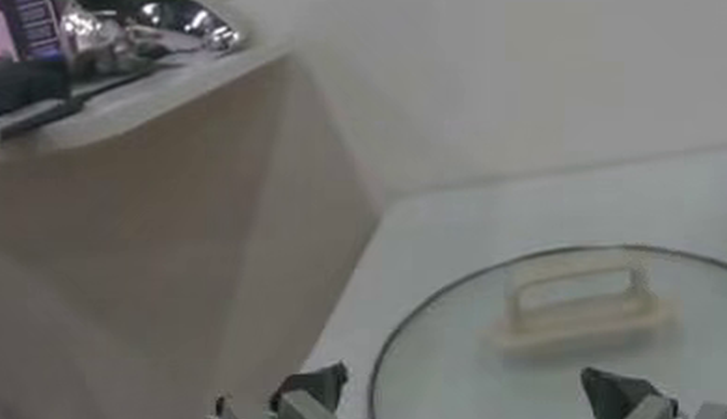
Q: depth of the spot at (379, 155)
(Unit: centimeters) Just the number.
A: 72.7
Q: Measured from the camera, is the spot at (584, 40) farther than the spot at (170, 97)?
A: yep
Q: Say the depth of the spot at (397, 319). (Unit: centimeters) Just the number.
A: 49.1
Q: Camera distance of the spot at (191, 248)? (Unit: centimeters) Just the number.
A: 84.3
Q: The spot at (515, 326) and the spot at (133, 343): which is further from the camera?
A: spot at (133, 343)
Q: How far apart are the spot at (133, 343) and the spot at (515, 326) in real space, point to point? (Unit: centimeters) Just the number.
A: 71.8
